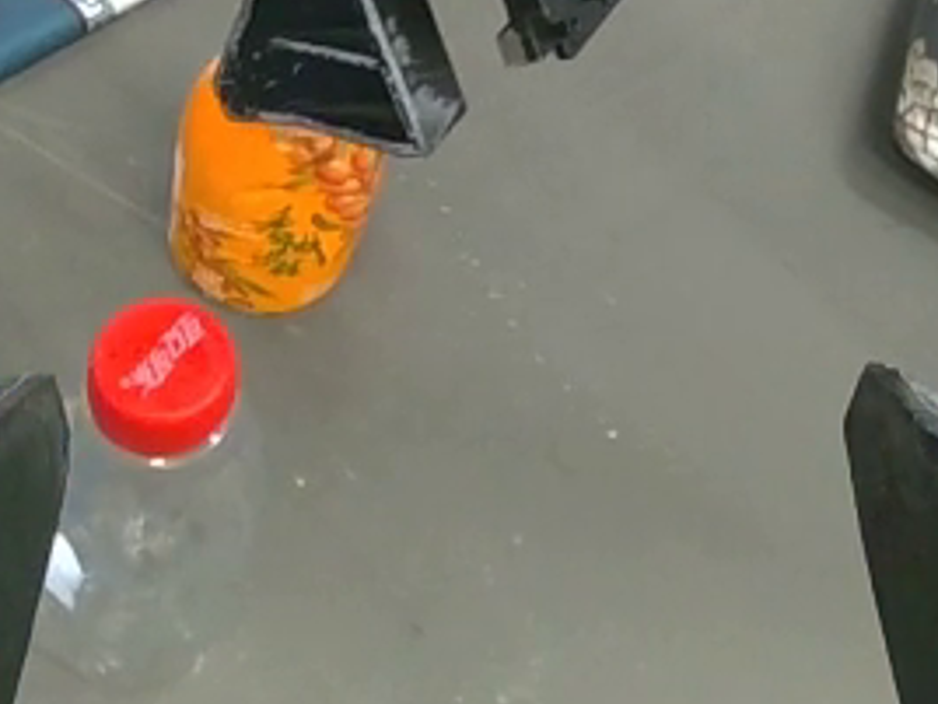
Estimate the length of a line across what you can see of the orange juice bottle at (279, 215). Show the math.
Physical size ~ 6.3 cm
Endpoints: (176, 164), (351, 252)
Size in pixels = sqrt((351 - 176)**2 + (252 - 164)**2) = 196 px
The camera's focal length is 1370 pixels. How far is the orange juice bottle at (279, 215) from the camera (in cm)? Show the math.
Distance = focal length * physical size / size in pixels = 1370 * 6.3 / 196 = 44.0 cm
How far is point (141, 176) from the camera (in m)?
0.482
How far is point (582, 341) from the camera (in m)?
0.493
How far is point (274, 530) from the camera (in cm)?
42.7
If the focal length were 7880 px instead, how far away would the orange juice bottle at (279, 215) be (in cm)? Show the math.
Distance = focal length * physical size / size in pixels = 7880 * 6.3 / 196 = 253.3 cm
